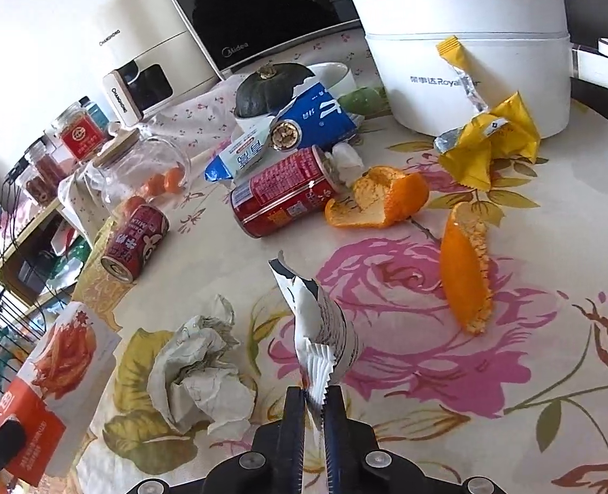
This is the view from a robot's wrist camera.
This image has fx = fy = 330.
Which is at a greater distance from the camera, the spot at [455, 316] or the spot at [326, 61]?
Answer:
The spot at [326, 61].
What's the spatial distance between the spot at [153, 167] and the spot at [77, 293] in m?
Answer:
0.218 meters.
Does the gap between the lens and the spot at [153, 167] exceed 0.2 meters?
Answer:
Yes.
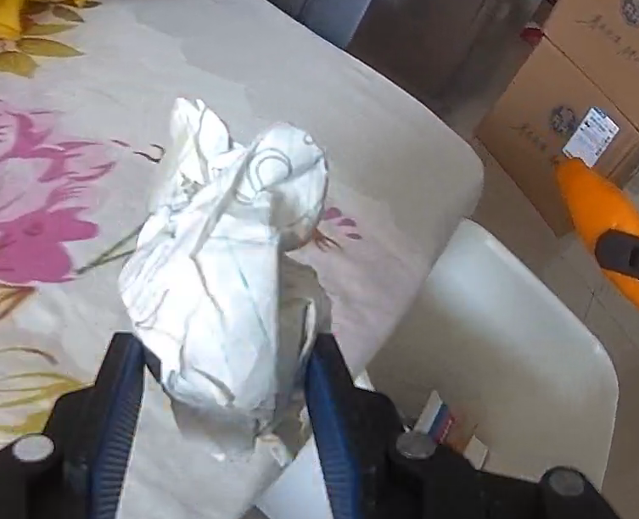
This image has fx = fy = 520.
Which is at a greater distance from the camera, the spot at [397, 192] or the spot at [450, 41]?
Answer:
The spot at [450, 41].
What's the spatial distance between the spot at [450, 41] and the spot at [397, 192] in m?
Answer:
0.594 meters.
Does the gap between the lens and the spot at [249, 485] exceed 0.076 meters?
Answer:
Yes.
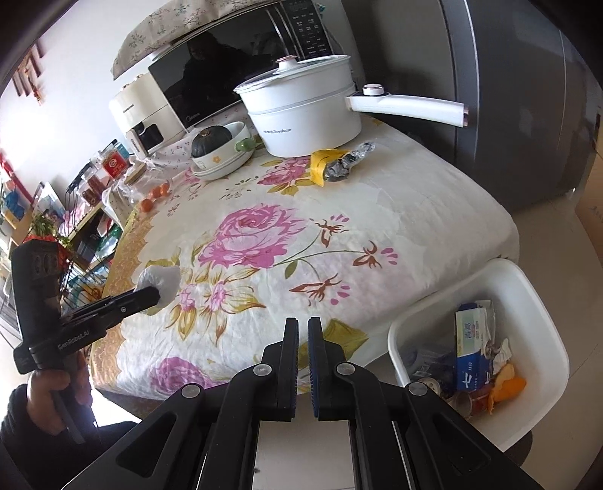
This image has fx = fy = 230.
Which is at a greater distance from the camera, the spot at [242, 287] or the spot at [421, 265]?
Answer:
The spot at [242, 287].
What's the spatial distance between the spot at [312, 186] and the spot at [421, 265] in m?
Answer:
0.215 meters.
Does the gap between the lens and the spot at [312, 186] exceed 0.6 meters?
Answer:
No.
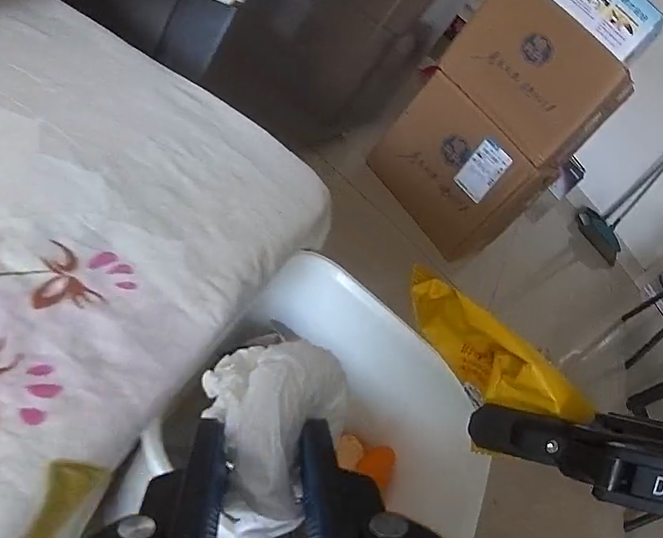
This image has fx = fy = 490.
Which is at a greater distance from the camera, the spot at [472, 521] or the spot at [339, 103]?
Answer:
The spot at [339, 103].
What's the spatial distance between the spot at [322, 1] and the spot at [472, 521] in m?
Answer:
0.569 meters.
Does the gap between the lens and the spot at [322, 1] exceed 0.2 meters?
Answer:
Yes.
